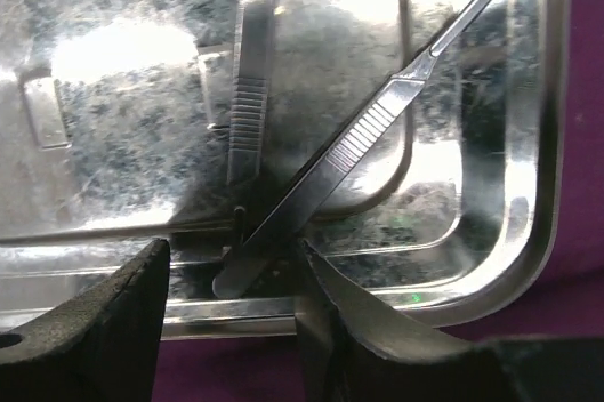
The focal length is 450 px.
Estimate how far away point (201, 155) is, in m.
0.143
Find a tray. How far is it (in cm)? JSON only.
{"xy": [58, 32], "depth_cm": 13.7}
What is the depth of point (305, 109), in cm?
13.5
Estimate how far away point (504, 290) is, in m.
0.139
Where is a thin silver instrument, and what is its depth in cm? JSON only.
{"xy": [317, 179], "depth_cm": 13.9}
